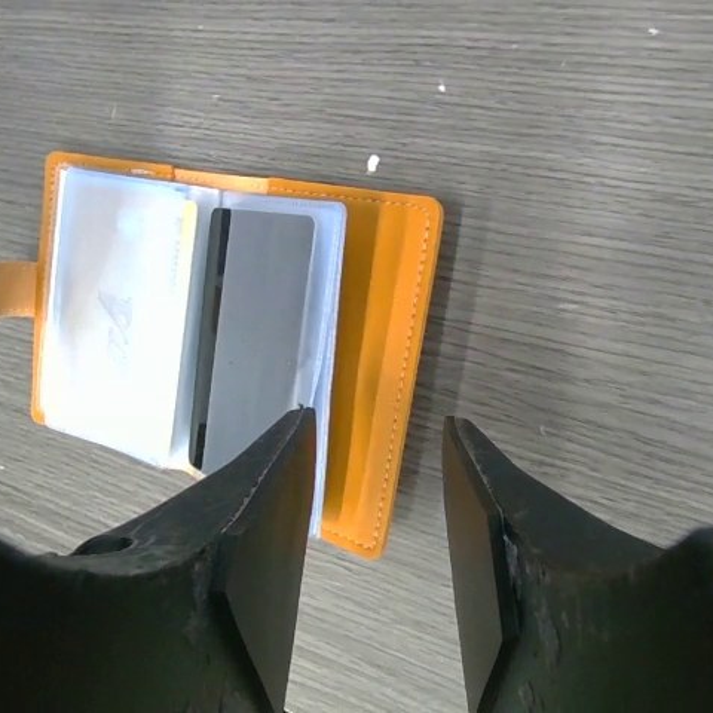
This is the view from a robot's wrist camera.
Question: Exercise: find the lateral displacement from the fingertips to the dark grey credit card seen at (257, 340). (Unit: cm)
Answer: Looks like 3.5 centimetres to the left.

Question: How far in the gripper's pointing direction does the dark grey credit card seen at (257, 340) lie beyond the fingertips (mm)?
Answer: About 44 millimetres, forward only.

